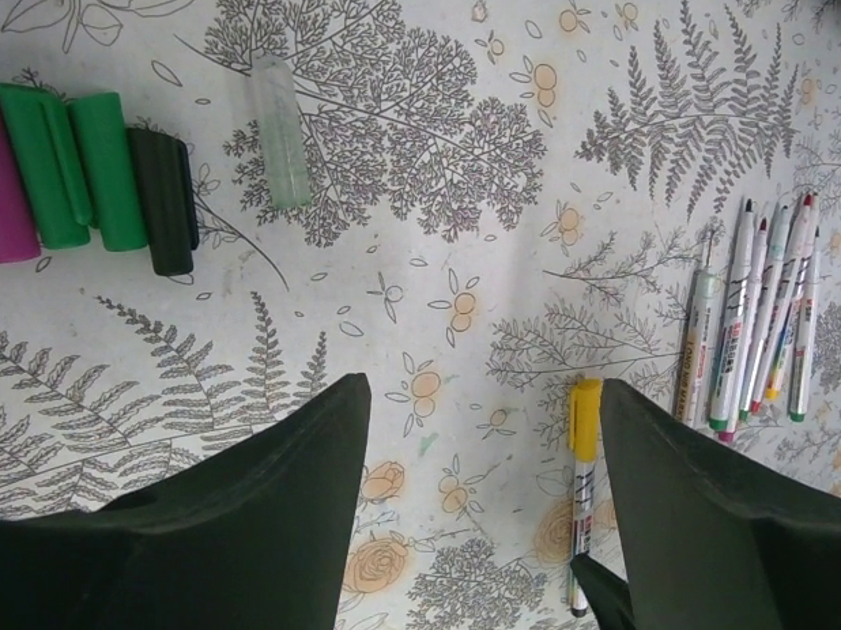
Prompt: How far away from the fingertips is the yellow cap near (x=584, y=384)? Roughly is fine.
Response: 143 millimetres

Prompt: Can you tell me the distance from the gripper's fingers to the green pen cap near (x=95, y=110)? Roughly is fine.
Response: 125 millimetres

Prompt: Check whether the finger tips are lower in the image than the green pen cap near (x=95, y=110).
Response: yes

